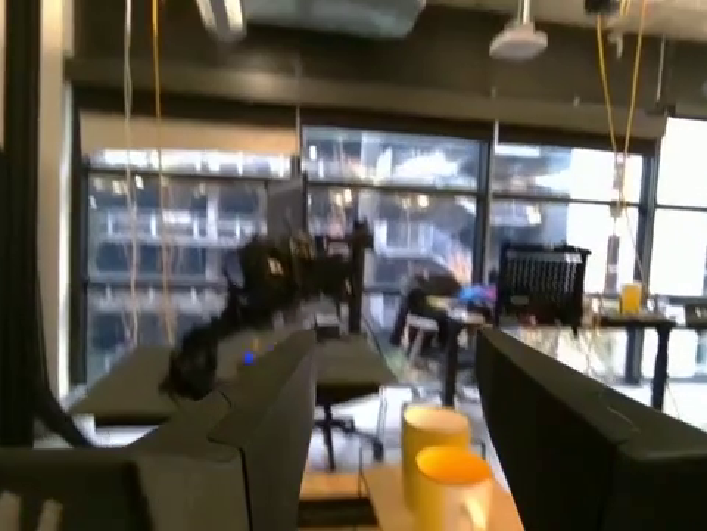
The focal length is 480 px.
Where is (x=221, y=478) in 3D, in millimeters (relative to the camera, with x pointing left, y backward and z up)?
(14, -52, -23)

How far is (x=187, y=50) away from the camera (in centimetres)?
353.3

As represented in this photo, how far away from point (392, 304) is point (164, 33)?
2726 millimetres

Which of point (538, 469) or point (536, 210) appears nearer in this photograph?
point (538, 469)

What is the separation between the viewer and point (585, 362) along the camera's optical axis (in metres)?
4.266

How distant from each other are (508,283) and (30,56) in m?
2.249

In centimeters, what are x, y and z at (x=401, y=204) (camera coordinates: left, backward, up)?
(-40.0, -398.0, 50.9)

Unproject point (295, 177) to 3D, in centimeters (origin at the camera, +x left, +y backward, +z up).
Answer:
(16.0, -132.6, 24.3)

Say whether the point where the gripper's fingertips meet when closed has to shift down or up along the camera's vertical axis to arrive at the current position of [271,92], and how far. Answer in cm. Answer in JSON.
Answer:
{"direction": "up", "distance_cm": 134.1}

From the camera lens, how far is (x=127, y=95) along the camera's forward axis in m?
3.530

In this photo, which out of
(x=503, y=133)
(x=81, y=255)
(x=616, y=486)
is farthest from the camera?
(x=503, y=133)

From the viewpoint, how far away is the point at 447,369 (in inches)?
119.66

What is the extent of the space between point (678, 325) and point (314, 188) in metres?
2.647

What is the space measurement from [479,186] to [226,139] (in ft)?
6.938

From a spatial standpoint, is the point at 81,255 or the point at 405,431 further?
the point at 81,255

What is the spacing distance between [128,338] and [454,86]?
327.7 cm

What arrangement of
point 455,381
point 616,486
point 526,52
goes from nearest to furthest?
point 616,486 → point 526,52 → point 455,381

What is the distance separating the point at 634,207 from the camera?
4332 mm

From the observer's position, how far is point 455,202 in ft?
13.282

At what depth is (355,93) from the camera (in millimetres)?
3740

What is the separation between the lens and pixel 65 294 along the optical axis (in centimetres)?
355.6

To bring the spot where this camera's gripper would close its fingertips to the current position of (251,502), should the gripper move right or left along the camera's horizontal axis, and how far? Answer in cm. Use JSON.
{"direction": "left", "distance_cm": 2.5}

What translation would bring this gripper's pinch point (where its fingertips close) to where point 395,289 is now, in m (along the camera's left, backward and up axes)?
(-0.346, -3.941, -0.186)

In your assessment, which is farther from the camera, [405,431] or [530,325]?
[530,325]

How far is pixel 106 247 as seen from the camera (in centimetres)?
365.7

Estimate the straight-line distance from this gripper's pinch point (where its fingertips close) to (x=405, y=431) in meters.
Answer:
0.550

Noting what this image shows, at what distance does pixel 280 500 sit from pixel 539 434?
43 mm
